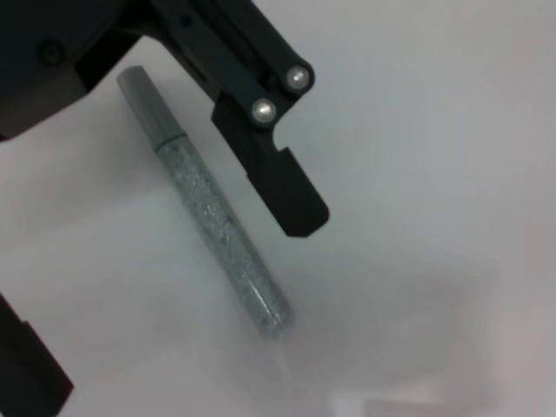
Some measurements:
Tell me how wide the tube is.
roughly 1.4 cm
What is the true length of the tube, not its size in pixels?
roughly 11.3 cm
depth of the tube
roughly 19.1 cm
